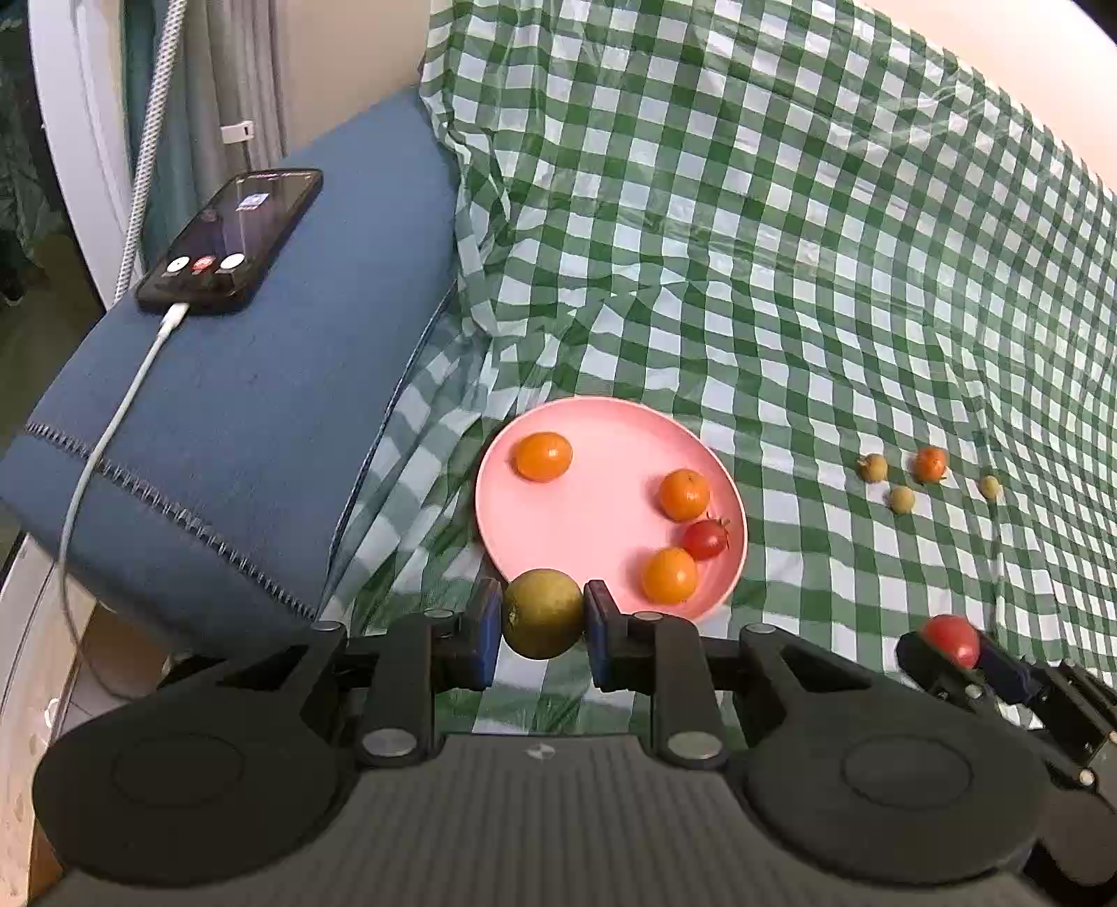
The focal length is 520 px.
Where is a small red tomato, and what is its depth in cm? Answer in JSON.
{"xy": [704, 540], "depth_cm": 35.0}
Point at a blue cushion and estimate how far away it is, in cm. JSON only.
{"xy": [211, 521], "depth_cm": 18.9}
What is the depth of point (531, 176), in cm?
52.1
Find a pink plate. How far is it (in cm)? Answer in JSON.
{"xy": [591, 524], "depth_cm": 36.8}
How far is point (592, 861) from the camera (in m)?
0.040
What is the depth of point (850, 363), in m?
0.539
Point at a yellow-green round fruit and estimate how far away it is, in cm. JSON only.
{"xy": [541, 615], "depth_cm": 12.5}
